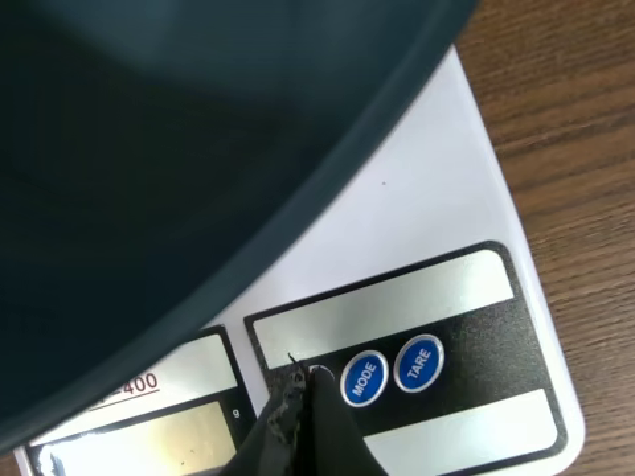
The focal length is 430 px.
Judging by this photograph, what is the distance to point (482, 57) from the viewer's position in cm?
13.3

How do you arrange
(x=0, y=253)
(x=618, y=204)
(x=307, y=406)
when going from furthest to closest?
(x=618, y=204) > (x=0, y=253) > (x=307, y=406)

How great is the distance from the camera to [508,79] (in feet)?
0.433

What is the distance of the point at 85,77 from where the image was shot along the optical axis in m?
0.113

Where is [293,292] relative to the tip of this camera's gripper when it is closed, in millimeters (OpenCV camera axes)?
(-5, -19, 19)

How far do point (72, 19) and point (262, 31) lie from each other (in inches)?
2.09

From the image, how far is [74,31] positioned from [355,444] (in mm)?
121

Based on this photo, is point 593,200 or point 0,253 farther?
point 593,200

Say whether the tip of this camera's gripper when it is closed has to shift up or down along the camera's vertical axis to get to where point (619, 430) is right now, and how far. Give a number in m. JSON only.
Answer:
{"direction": "down", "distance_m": 0.020}

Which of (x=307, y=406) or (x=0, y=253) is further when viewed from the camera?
(x=0, y=253)

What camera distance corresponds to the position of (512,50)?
13.2cm

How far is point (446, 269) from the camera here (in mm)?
109

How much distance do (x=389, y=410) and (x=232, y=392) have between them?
0.042 m

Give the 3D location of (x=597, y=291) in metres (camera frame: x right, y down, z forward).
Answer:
(0.081, 0.015, 0.123)

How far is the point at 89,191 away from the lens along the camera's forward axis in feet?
0.358

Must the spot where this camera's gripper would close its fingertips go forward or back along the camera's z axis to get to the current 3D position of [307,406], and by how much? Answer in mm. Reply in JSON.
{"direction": "back", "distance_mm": 21}

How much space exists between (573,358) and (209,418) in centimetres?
10.5

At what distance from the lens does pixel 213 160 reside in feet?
0.343

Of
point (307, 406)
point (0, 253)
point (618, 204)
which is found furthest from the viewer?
point (618, 204)

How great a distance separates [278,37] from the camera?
0.102 meters

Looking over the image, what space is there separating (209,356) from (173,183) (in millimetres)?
48

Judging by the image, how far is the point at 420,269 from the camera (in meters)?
0.110

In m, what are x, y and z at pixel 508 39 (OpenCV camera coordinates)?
(0.059, -0.062, 0.133)

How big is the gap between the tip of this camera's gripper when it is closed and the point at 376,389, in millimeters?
24

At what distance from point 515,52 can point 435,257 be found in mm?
73

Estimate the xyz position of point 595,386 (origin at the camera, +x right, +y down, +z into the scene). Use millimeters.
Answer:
(79, 42, 121)
